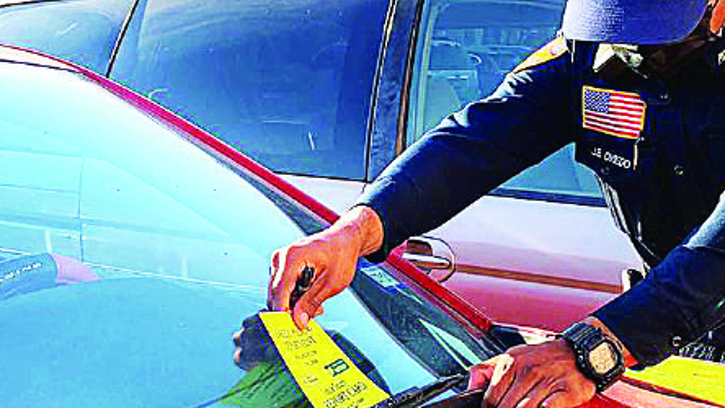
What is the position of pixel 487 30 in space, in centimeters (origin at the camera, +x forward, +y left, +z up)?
(332, -35, 48)

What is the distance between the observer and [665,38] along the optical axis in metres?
1.97

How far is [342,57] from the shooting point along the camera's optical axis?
3.41 meters

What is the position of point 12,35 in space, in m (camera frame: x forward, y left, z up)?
(4.24, 1.25, 0.60)

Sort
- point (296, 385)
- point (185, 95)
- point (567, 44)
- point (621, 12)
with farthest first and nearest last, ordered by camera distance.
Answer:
point (185, 95) → point (567, 44) → point (621, 12) → point (296, 385)

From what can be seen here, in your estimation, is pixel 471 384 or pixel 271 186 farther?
pixel 271 186

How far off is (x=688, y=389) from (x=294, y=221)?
704mm

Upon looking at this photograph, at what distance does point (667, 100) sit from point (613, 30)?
10.8 inches

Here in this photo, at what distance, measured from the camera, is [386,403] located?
1594 millimetres

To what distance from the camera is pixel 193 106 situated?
145 inches

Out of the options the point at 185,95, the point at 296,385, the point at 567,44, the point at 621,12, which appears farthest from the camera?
the point at 185,95

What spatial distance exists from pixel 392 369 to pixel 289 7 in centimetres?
206

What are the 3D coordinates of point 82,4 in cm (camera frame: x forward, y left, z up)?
(414, 98, 70)

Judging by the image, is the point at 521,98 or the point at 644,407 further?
the point at 521,98

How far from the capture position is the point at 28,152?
6.44 ft

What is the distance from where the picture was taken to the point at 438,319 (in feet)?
6.52

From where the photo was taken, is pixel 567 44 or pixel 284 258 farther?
pixel 567 44

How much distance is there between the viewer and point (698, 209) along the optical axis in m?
2.26

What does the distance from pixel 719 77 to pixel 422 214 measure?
0.59m

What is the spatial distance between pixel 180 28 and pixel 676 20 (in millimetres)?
2173

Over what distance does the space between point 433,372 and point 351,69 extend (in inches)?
68.3

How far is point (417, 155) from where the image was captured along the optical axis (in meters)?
2.31

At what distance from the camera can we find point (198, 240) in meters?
1.93
